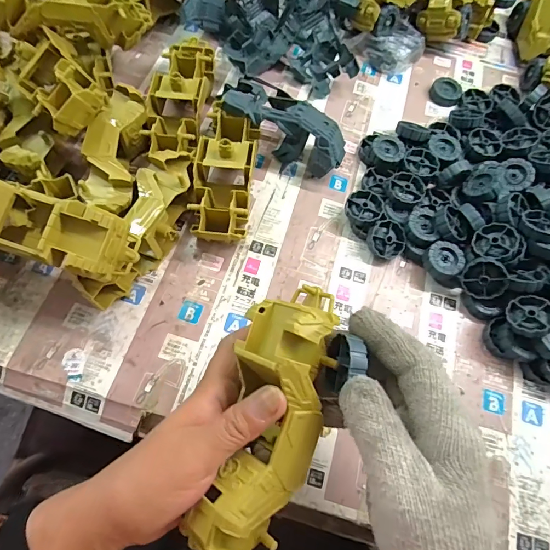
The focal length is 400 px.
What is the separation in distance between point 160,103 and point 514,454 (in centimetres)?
49.9

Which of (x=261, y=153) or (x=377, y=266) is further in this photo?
(x=261, y=153)

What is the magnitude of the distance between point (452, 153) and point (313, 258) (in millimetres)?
207

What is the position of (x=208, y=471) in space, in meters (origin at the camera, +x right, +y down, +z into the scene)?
(-0.038, 0.112, 0.227)

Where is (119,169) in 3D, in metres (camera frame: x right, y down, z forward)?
(-0.151, -0.102, 0.383)

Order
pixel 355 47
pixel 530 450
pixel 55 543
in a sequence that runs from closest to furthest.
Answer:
1. pixel 55 543
2. pixel 530 450
3. pixel 355 47

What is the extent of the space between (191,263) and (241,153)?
122 millimetres

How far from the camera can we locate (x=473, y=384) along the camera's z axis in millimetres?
376

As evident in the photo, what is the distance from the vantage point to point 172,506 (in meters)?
0.221

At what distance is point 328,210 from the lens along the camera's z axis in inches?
17.09

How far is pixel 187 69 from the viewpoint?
469 millimetres

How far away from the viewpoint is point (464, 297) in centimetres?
40.6

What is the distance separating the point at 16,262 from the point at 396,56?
0.502 metres

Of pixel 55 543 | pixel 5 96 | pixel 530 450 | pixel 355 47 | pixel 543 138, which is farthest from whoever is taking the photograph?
pixel 355 47

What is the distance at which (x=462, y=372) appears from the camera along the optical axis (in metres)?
0.378

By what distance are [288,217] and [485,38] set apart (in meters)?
0.416

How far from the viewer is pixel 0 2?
0.368m

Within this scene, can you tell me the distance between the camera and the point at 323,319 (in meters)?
0.244

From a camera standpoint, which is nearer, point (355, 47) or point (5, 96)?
point (5, 96)

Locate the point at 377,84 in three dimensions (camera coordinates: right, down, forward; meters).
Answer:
(0.134, -0.247, 0.515)

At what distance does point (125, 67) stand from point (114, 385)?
1.326 feet

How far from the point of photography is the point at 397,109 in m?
0.501

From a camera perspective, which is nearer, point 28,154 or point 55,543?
point 55,543
